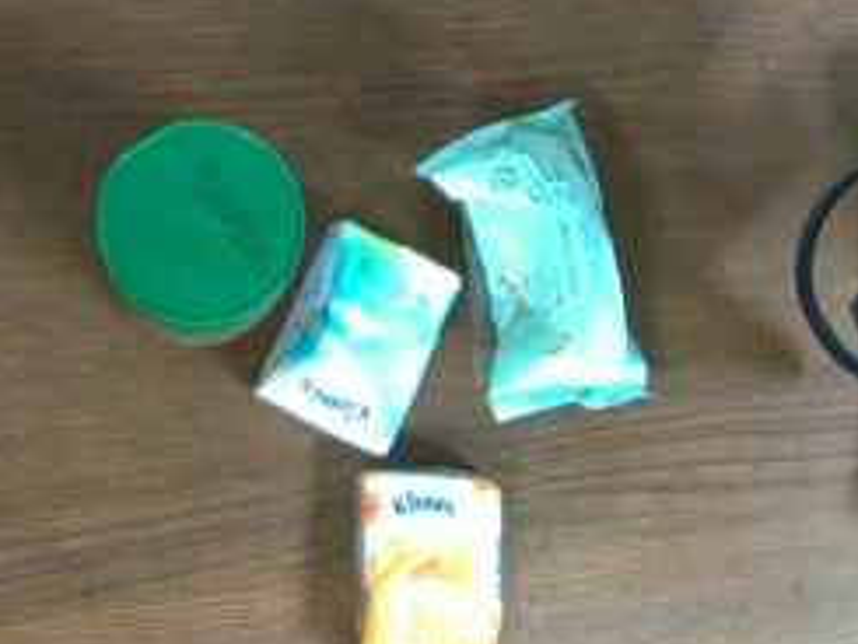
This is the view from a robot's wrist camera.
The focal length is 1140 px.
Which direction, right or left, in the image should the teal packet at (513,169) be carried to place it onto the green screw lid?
left

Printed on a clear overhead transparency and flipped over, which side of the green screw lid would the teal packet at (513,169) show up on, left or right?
left

